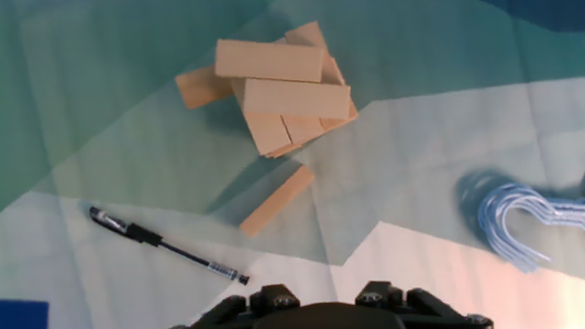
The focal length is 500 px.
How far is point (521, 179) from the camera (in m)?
0.449
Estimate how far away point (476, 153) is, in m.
0.448
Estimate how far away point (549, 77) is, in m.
0.447
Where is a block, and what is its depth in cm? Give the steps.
Position in the image: (300, 179)
Endpoints: (244, 233), (310, 170)
Size in the image = √((310 − 244)² + (233 − 170)²) = 91 px
True size ≈ 7.6 cm
Distance = focal length × true size / size in the image = 500 × 7.6 / 91 = 41.8 cm
